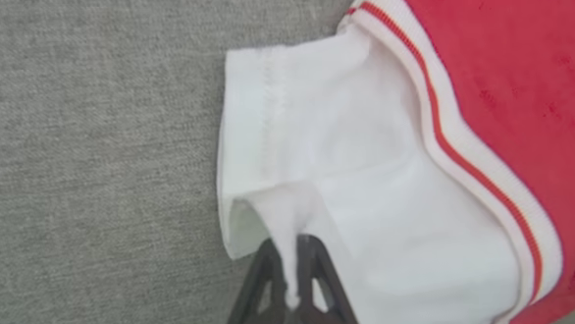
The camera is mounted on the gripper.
Is it point [283, 318] or point [390, 225] that's farther from the camera?
A. point [283, 318] B. point [390, 225]
B
Is it point [511, 50] or the sleeve @ [353, 216] that's farther from the camera?
A. point [511, 50] B. the sleeve @ [353, 216]
A
What is the depth value of point [408, 303]?
A. 6.1 cm B. 14.2 cm C. 9.3 cm
B
At what distance from the camera does point [158, 27] appear?
A. 28.2 cm B. 3.8 cm C. 7.4 cm D. 14.5 cm
D
Depth of point [410, 227] from the viewer?
A. 7.4 cm B. 30.3 cm C. 15.0 cm D. 61.2 cm
C
What is the distance between the camera and point [186, 243]?
A. 14.4 cm B. 54.8 cm C. 106.8 cm D. 28.1 cm
A
